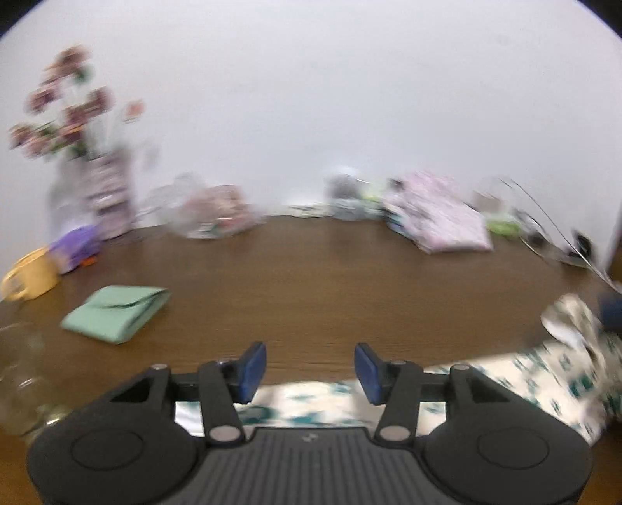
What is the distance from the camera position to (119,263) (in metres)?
0.51

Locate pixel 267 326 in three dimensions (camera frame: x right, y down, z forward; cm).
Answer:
(-4.8, 5.3, 32.6)

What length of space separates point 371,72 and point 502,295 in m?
0.62

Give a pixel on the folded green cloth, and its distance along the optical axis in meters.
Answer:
[117,313], 0.318 meters

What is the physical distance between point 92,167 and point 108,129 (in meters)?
0.15

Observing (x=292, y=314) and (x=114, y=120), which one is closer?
(x=292, y=314)

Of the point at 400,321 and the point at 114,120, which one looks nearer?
the point at 400,321

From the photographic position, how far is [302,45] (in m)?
0.55

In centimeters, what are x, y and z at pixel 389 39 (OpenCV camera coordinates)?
(21.2, -63.3, 53.6)

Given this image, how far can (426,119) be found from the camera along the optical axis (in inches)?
25.38

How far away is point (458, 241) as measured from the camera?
49.9 centimetres

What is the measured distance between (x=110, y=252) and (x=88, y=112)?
37.3cm

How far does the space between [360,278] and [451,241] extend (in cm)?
22.2

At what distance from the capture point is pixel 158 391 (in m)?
0.08

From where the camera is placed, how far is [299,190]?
74.2cm

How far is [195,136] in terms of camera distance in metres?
0.66

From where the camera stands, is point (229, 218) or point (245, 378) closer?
point (245, 378)

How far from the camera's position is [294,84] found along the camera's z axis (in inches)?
24.01

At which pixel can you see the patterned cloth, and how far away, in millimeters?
(544, 385), 196 millimeters
